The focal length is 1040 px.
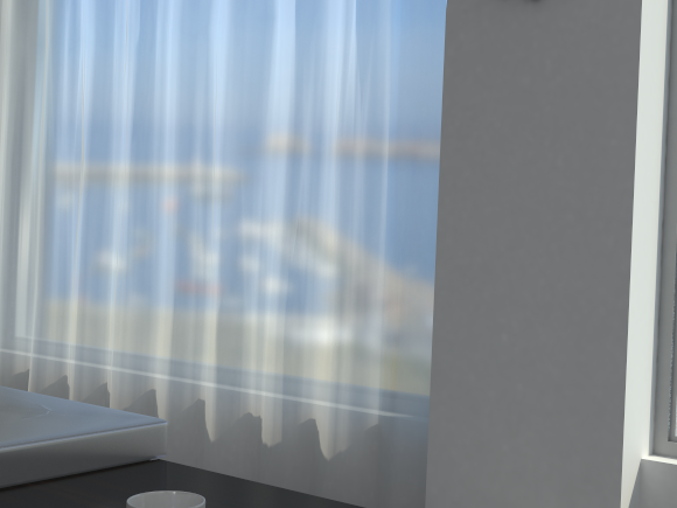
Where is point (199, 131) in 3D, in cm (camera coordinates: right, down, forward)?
(-62, -54, 464)

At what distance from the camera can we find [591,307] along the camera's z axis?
333 centimetres

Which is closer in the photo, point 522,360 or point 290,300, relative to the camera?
point 522,360

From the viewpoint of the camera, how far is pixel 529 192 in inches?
137

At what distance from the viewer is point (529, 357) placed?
11.4 ft

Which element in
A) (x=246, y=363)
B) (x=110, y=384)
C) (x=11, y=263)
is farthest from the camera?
(x=11, y=263)

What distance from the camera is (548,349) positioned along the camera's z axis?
3432 mm

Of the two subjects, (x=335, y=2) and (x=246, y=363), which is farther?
(x=246, y=363)

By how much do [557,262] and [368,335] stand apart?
93cm

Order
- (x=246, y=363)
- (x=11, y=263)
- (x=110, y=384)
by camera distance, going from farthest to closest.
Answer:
1. (x=11, y=263)
2. (x=110, y=384)
3. (x=246, y=363)

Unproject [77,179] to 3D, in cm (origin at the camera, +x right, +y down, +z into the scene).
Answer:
(-128, -37, 519)

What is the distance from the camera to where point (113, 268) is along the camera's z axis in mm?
5012

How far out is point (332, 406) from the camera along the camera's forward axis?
4.07 meters

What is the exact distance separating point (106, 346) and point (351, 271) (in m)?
1.58

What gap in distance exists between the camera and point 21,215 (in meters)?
5.47

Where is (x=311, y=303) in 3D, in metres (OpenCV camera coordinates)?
(-0.11, 0.20, 4.24)

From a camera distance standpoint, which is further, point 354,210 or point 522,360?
point 354,210

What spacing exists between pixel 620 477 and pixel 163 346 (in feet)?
7.33

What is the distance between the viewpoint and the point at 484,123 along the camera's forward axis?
3.60 m

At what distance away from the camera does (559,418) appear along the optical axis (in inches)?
134

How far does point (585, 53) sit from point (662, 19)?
29cm

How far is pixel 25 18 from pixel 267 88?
5.75 ft

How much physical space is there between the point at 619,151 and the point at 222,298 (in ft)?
6.21
